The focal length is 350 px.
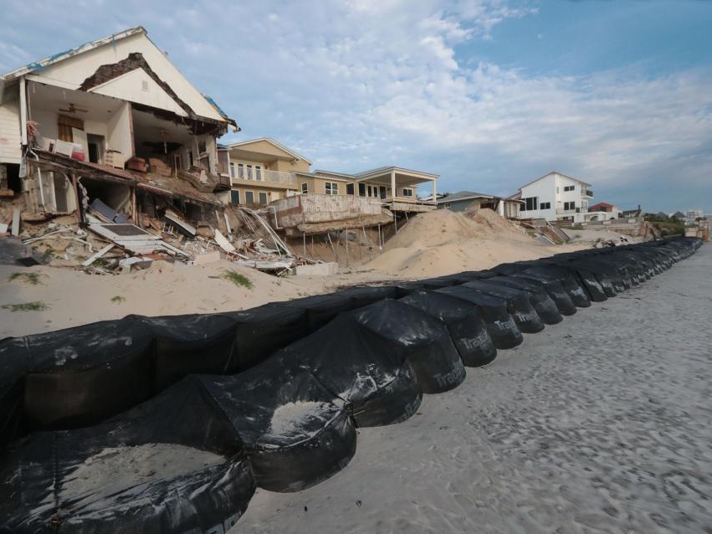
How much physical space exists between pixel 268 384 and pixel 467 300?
3.08 m

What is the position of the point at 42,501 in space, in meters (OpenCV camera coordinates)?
(-1.57, 1.17, 1.75)

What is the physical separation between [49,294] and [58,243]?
4.70 metres

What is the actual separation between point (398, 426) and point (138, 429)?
6.76 ft

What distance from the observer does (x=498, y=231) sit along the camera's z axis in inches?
1073

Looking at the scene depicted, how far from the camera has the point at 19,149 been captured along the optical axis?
13.7m

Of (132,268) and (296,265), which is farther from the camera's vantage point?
(296,265)

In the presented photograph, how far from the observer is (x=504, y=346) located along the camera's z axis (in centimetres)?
505

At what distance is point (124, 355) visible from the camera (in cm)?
307

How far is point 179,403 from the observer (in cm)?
255

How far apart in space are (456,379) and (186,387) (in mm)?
2741

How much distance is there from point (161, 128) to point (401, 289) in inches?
687

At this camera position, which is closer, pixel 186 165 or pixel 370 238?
pixel 186 165

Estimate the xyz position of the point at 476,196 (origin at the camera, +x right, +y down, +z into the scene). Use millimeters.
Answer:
(12622, -7390, 36819)

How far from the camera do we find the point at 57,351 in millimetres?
2819

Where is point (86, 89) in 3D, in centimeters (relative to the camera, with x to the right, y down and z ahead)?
(-1075, -706, 1397)

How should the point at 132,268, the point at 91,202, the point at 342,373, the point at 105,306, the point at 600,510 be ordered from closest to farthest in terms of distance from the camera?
1. the point at 600,510
2. the point at 342,373
3. the point at 105,306
4. the point at 132,268
5. the point at 91,202

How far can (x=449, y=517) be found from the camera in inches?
83.1

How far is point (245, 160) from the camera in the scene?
2747cm

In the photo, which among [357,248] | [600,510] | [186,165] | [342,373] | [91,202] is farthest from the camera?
[357,248]

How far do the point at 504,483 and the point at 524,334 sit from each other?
12.7ft

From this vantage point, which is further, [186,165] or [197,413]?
[186,165]

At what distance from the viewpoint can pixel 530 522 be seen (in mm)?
2037
